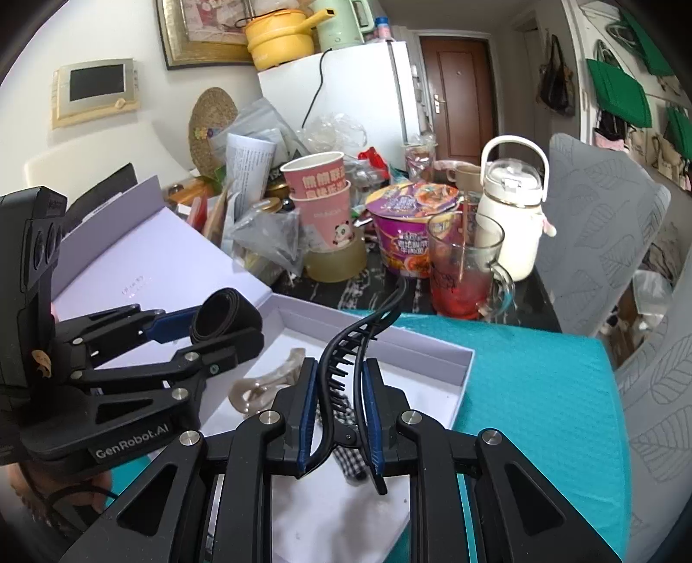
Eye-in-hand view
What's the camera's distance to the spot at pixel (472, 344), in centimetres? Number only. 24.9
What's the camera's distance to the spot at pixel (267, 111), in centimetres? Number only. 38.2
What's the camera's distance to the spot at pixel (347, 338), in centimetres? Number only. 12.6
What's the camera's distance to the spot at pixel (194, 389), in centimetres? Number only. 9.4
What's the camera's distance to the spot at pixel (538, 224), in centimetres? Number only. 25.5
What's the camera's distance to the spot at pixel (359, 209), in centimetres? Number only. 51.3
